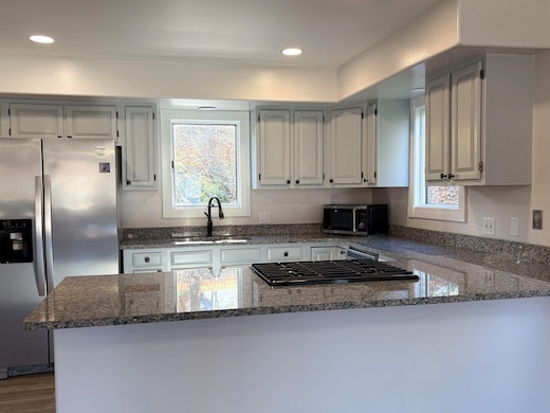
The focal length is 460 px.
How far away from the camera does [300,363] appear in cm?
201

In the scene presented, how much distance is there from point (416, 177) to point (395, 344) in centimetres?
227

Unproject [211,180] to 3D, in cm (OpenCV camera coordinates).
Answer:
(-63, -25, 456)

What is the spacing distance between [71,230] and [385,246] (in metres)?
2.37

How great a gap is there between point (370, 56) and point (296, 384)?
2.42m

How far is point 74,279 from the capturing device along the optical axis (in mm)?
2341

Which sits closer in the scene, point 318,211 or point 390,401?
point 390,401

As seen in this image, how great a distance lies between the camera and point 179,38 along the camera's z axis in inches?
125

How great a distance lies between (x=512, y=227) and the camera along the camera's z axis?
2.86 m

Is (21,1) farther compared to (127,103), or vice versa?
(127,103)

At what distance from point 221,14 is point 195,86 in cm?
120

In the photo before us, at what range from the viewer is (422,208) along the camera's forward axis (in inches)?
156

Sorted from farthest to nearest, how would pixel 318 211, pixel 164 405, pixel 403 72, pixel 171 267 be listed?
pixel 318 211 > pixel 171 267 > pixel 403 72 > pixel 164 405

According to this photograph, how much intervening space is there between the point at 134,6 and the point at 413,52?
5.42ft

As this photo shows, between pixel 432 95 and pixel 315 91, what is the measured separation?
127 centimetres

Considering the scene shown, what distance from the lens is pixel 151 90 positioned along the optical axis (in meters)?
3.76

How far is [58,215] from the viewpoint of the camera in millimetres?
3402

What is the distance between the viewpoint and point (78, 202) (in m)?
3.44

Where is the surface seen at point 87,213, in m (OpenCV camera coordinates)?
(-1.41, 0.05, 3.46)

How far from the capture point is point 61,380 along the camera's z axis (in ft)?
5.94

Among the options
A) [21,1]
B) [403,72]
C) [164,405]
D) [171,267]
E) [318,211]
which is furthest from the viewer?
[318,211]

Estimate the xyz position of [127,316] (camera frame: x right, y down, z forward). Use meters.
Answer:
(-0.53, 0.39, 1.64)

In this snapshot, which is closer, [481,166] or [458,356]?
[458,356]
